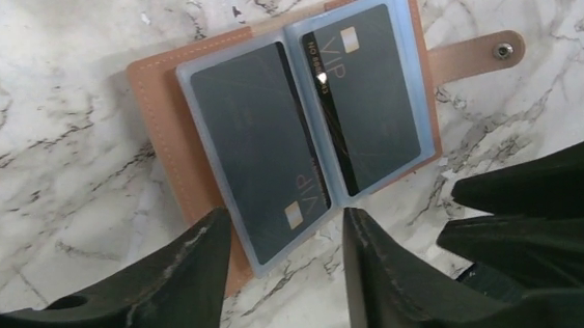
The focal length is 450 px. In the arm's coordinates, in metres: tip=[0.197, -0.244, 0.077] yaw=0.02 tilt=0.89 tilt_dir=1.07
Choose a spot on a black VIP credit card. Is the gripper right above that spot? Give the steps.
Black VIP credit card: pixel (243, 88)
Where the gripper would land: (238, 195)
Gap right in the picture ~ 0.005 m
Gap up in the picture ~ 0.043 m
Picture right, in the arm's axes = (cos(yaw), sin(yaw)) = (cos(0.02), sin(0.02)) = (1.000, 0.020)
Picture up, in the arm's axes = (-sin(yaw), cos(yaw)) = (-0.020, 1.000)
Move = gap right * picture right + gap up * picture up = 0.005 * (1.000, 0.020) + 0.043 * (-0.020, 1.000) = (0.004, 0.043) m
New position = tip + move = (0.197, -0.244) + (0.004, 0.043) = (0.201, -0.201) m
Distance to move = sqrt(0.004**2 + 0.043**2) = 0.043 m
Lined up (within 0.02 m)? 0.043 >= 0.02, so no
